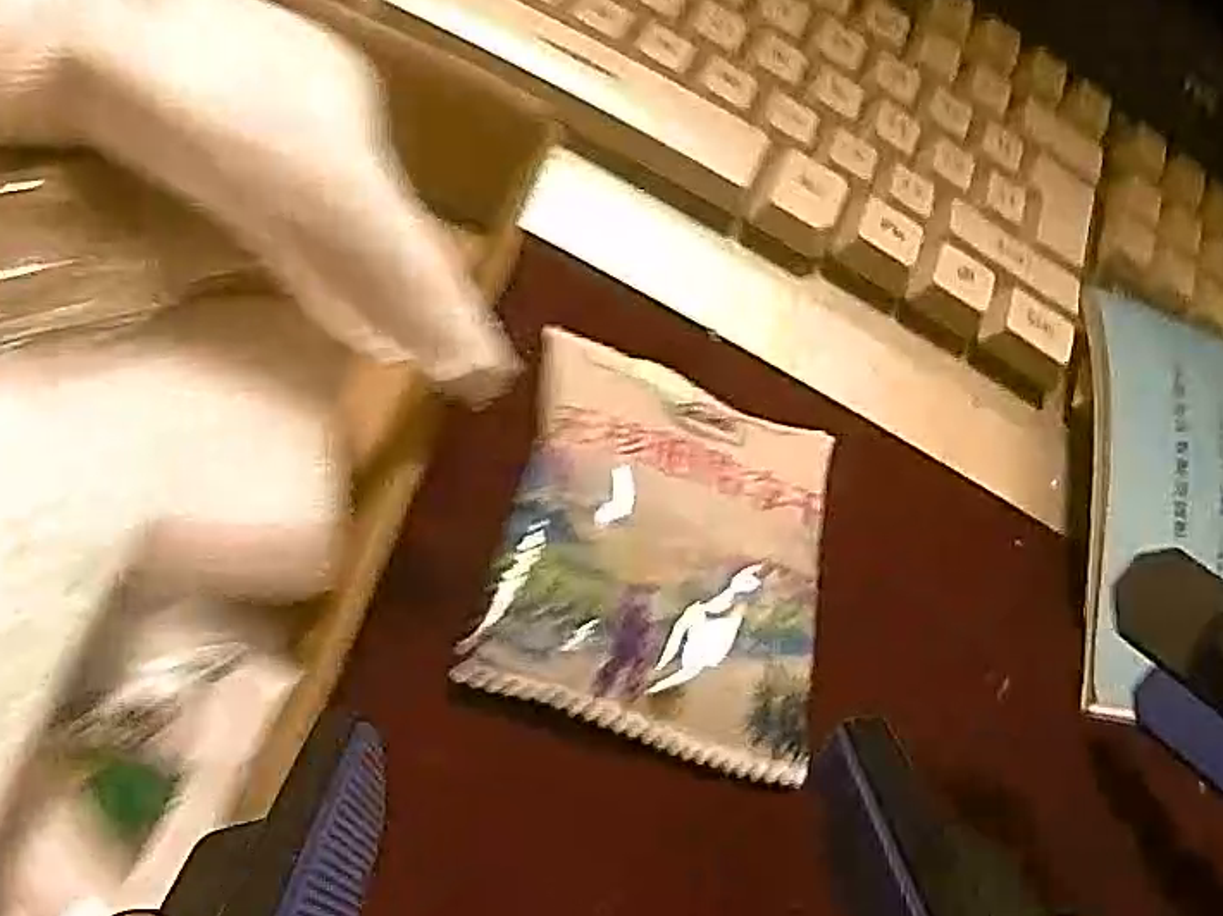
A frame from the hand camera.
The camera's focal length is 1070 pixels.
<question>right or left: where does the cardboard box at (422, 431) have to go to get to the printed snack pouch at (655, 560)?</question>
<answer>right</answer>
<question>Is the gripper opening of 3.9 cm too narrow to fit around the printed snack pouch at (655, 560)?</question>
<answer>yes</answer>
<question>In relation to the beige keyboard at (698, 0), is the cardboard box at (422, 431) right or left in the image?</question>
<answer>left</answer>
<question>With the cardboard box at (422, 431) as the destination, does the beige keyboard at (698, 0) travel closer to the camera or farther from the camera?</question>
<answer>closer</answer>
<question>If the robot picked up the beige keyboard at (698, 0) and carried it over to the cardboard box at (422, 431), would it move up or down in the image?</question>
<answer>down</answer>
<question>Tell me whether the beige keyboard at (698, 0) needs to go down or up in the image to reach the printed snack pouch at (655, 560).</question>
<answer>down</answer>
